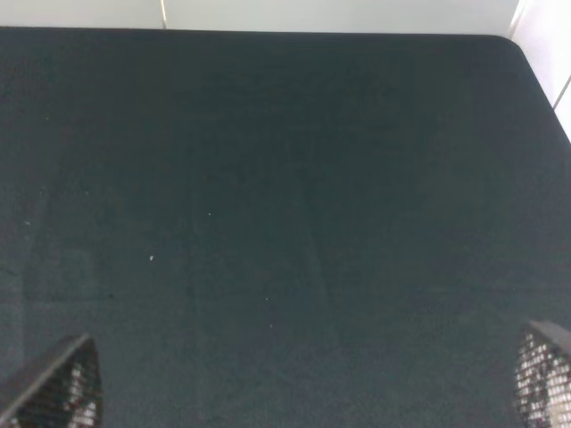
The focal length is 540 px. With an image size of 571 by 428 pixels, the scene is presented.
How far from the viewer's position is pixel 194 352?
1.272 feet

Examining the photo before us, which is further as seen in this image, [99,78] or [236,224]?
[99,78]

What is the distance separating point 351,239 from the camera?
18.04 inches

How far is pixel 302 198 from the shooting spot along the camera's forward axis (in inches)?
19.06

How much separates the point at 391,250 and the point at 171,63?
1.051 ft

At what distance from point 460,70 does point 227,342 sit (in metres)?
0.411

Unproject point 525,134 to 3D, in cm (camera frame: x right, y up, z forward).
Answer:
(23.9, 8.1, 55.2)

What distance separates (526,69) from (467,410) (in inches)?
16.45

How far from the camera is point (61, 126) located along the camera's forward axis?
1.719 ft

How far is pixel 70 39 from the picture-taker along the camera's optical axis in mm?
608

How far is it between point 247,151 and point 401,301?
203 millimetres

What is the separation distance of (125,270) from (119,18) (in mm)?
329

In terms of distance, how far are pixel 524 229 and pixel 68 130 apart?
1.397 feet

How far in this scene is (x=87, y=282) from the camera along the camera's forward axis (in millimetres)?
418

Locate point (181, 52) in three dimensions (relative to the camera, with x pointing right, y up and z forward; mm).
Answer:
(-117, 181, 608)

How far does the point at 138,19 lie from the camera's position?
24.20 inches

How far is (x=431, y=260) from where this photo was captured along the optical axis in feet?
1.472

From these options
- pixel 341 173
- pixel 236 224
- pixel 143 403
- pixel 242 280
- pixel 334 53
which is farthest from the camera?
pixel 334 53

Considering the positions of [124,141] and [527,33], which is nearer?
[124,141]

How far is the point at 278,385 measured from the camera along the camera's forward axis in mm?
377

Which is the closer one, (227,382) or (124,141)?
(227,382)

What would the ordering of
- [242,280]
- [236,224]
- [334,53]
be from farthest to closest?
[334,53], [236,224], [242,280]

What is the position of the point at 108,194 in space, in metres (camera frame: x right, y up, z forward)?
(-0.155, 0.017, 0.474)
